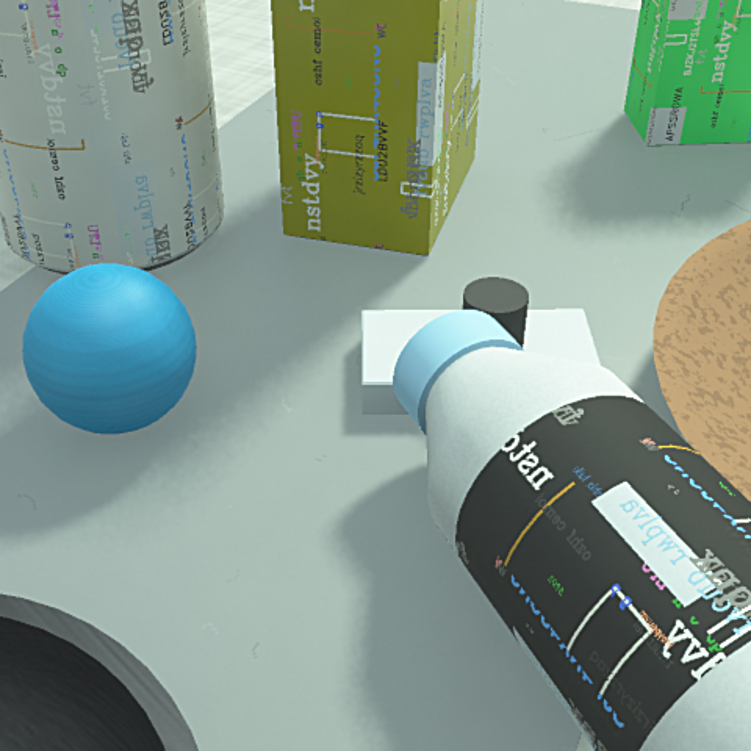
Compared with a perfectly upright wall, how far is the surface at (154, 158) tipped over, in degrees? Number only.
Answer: 0
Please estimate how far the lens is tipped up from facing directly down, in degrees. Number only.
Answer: 52
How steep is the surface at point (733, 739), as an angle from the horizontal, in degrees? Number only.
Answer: 43
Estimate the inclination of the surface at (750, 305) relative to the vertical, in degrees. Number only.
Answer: 67
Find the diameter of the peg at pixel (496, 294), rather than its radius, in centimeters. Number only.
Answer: 1.7
